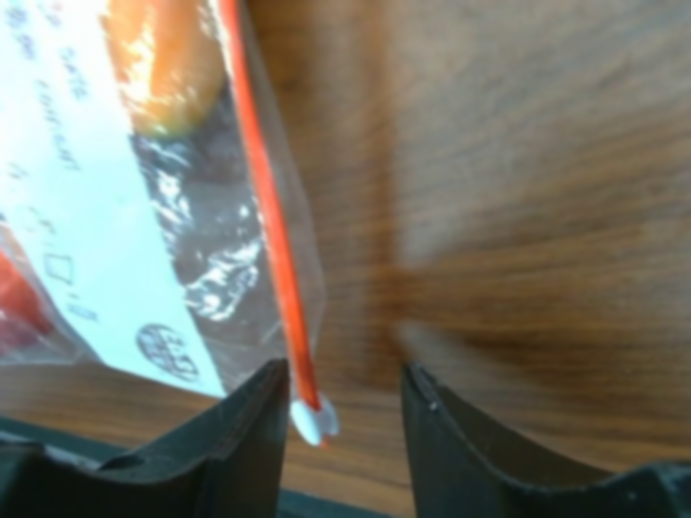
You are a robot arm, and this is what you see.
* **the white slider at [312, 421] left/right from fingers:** 1 cm left
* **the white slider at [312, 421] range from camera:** 16 cm
